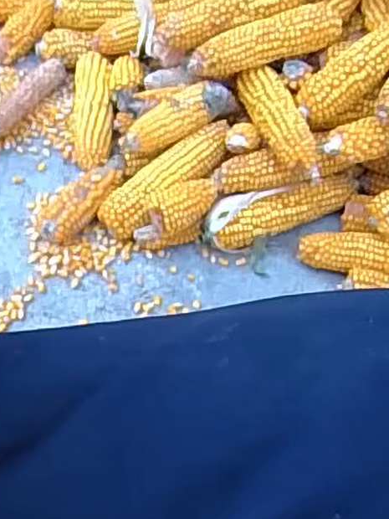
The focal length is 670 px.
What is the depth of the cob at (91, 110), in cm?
83.8
